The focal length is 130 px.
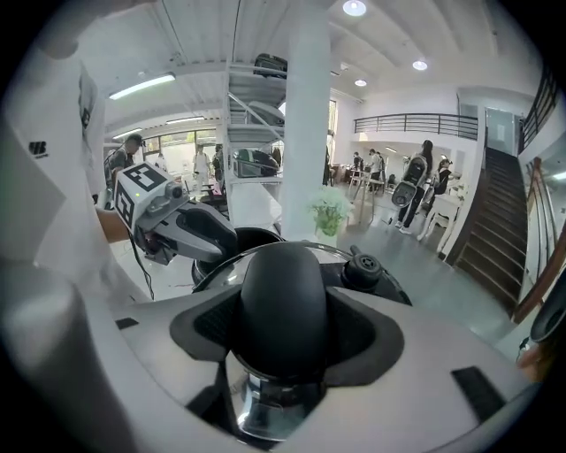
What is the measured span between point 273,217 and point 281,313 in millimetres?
1354

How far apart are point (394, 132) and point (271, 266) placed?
22.867 feet

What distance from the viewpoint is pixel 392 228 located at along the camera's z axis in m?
2.08

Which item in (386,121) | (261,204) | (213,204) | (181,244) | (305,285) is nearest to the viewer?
(305,285)

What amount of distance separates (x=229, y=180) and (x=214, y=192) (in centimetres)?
205.3

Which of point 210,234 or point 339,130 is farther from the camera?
point 339,130

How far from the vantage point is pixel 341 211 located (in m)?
0.33

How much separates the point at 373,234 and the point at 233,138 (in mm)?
2485

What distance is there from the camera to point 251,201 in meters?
1.86

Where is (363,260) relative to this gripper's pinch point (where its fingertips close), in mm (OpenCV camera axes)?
(88, -14, 17)

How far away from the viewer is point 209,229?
204 millimetres

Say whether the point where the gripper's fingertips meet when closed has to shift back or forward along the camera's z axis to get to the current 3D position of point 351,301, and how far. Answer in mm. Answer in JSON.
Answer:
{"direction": "back", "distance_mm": 30}

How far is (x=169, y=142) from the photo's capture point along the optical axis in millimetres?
3878

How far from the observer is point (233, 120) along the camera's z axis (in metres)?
1.77

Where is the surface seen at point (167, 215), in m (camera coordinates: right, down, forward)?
(-0.165, -0.010, 0.155)

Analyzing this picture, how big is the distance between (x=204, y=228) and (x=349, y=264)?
0.710 feet

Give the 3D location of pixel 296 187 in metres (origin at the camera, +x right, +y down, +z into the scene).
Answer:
(0.088, -0.252, 0.938)

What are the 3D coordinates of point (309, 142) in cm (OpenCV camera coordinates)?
(17.3, -54.4, 82.2)

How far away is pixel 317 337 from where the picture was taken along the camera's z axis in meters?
0.07

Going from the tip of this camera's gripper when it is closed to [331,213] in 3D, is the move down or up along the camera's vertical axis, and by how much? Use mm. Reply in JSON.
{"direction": "up", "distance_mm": 77}

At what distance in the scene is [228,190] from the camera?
1037mm

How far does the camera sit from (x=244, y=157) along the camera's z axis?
1026mm

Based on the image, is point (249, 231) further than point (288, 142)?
No

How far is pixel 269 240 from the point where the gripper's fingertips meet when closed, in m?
0.28

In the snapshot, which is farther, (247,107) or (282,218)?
(282,218)

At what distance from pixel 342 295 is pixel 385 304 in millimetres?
30

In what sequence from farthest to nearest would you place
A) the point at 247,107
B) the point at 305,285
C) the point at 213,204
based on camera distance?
the point at 213,204
the point at 247,107
the point at 305,285
